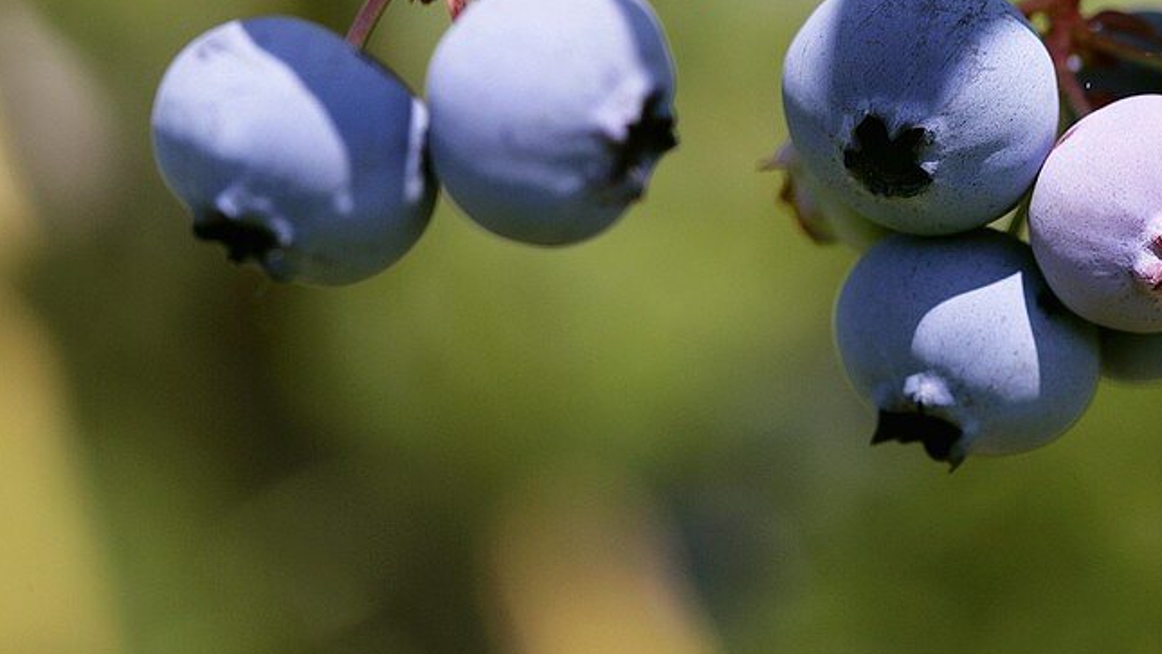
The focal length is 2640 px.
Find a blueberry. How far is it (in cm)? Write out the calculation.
Location: (294, 150)
Edges: (175, 62), (415, 244)
Size in pixels = √((415 − 175)² + (244 − 62)²) = 301 px
True size ≈ 1.5 cm
Depth = focal length × true size ÷ size in pixels = 2640 × 1.5 ÷ 301 = 13.2 cm
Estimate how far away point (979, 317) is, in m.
0.14
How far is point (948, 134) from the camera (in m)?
0.13
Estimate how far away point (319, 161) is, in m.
0.13
